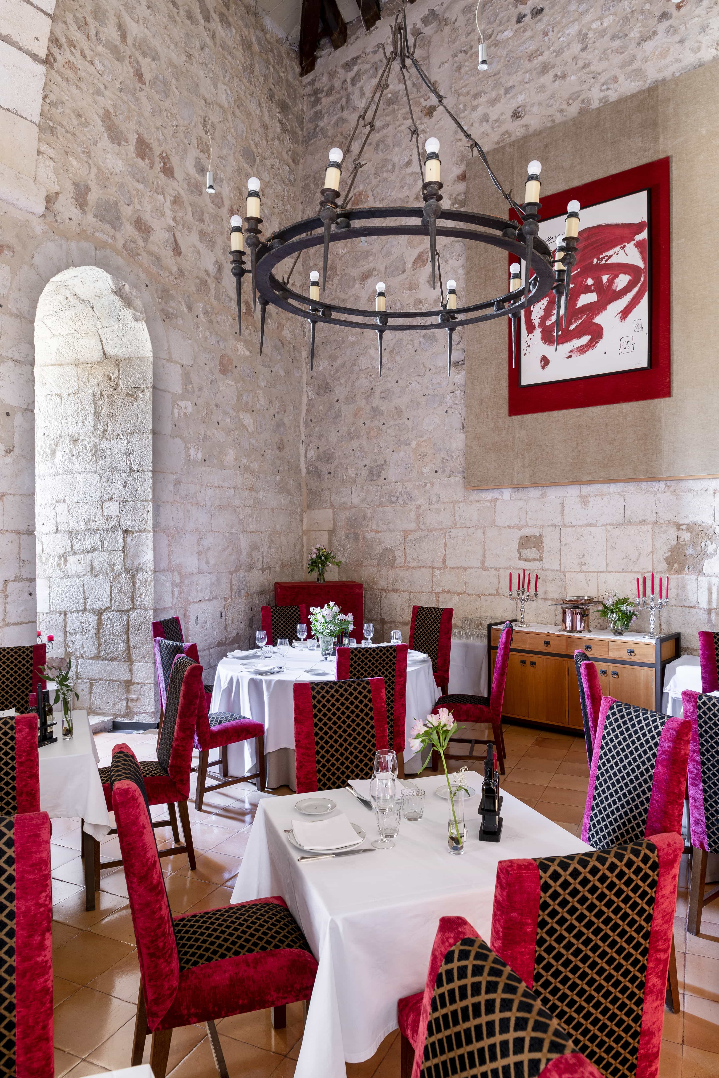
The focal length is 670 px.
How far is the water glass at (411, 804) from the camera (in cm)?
205.7
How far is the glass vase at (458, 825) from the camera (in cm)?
187.1
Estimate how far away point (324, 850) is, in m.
1.857
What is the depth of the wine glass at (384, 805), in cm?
191.2
